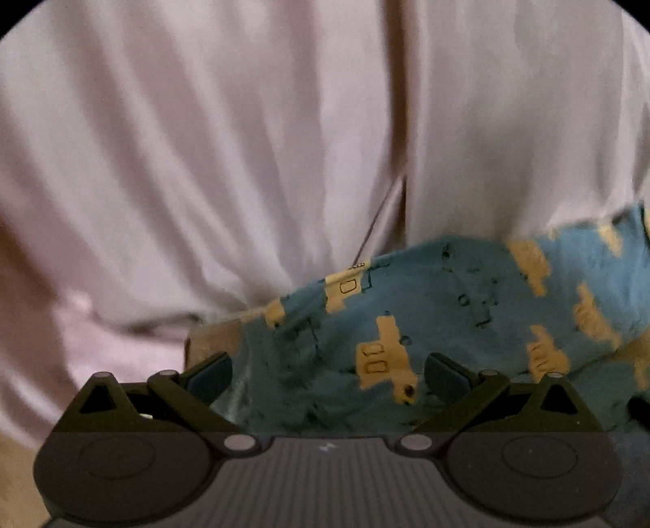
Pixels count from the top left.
**Question:** Pick the farther one: pixel (148, 172) or pixel (342, 496). Format: JSON
**Answer:** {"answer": "pixel (148, 172)"}

**Question:** Answer this for the image: pixel (449, 56) closer to the camera than pixel (188, 332)? Format: JSON
**Answer:** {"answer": true}

**Question:** Along the viewing direction, how far away is pixel (165, 308) (m)? Format: JSON
**Answer:** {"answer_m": 0.244}

**Question:** distance camera pixel (341, 315)
Measure in m. Format: JSON
**Answer:** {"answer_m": 0.235}

**Question:** Tell me the distance between pixel (449, 56) and pixel (342, 496). Measure in m. Format: JSON
**Answer:** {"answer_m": 0.237}

